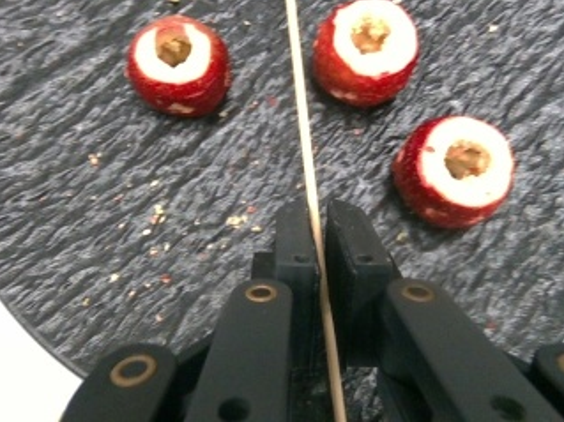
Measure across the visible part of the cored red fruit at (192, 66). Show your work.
Actual span ≈ 2.8 cm
Opposite edges: (128, 66), (228, 66)
Span in pixels = 228 - 128 = 100 px
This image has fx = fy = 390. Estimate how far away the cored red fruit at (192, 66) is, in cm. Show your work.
Distance = focal length * actual span / span in pixels = 390 * 2.8 / 100 = 10.9 cm
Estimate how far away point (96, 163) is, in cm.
11.5
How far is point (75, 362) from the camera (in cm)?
9.6
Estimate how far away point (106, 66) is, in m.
0.121
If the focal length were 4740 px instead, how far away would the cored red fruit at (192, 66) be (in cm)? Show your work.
Distance = focal length * actual span / span in pixels = 4740 * 2.8 / 100 = 132.7 cm
